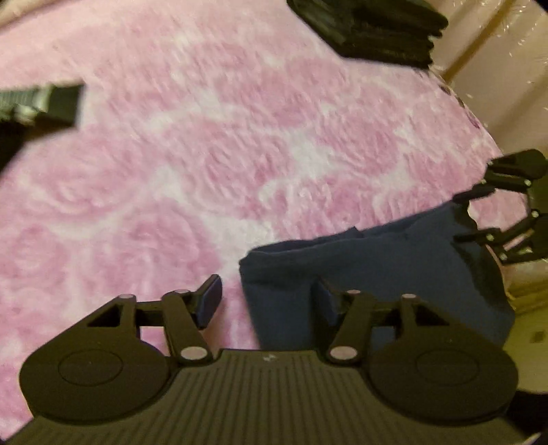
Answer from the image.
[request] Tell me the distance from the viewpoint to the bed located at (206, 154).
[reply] 9 inches, roughly.
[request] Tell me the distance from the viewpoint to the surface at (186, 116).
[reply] 10 inches, roughly.
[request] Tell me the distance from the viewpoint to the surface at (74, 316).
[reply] 6 inches, roughly.
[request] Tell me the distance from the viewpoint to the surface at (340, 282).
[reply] 7 inches, roughly.
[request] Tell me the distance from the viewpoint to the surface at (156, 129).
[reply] 9 inches, roughly.
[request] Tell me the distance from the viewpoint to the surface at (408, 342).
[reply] 2 inches, roughly.
